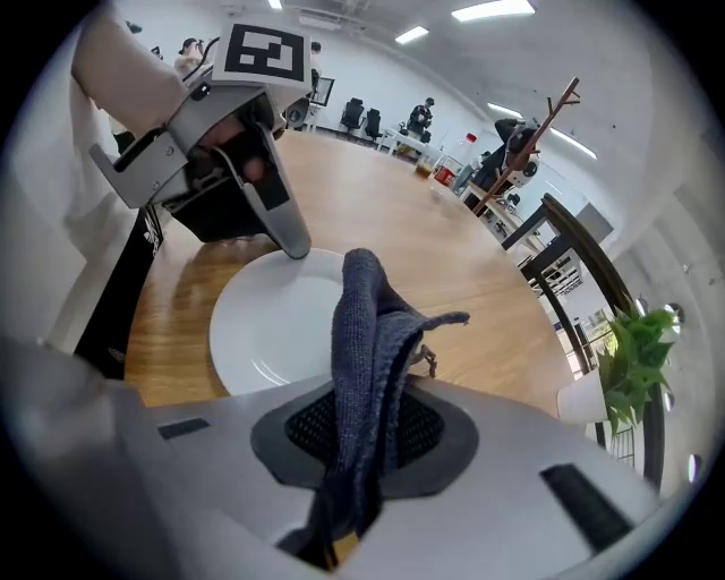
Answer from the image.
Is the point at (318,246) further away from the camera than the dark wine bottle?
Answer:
not in view
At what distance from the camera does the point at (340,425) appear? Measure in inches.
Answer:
~2.7 inches
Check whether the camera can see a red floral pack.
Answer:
no
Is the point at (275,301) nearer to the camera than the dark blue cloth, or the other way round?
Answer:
the dark blue cloth
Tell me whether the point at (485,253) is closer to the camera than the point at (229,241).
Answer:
no
